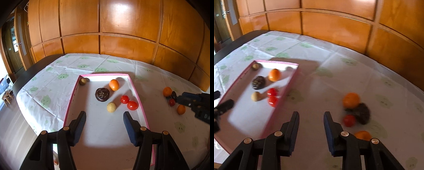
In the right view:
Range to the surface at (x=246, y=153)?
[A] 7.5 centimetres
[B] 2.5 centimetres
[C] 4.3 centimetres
[C]
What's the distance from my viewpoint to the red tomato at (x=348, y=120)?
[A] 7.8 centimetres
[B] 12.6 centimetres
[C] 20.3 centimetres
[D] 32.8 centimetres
[C]
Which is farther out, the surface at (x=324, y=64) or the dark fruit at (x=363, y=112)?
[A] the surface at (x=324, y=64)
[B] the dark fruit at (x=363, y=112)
[A]
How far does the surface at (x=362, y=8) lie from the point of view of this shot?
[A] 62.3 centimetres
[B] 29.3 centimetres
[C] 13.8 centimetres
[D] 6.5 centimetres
[B]
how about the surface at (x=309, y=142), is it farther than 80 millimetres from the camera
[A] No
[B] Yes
[B]
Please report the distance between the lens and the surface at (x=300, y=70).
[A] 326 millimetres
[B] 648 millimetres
[A]
